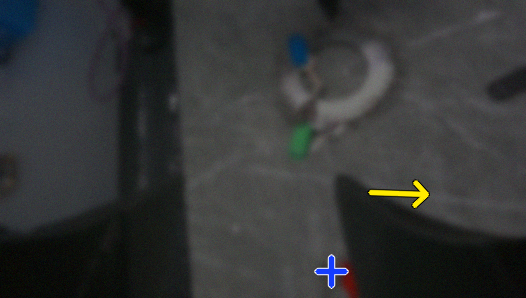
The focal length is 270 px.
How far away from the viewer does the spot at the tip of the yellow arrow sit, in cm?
28.0

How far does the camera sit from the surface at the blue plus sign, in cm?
29.2

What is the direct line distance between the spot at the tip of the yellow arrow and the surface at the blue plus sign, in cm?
12.9

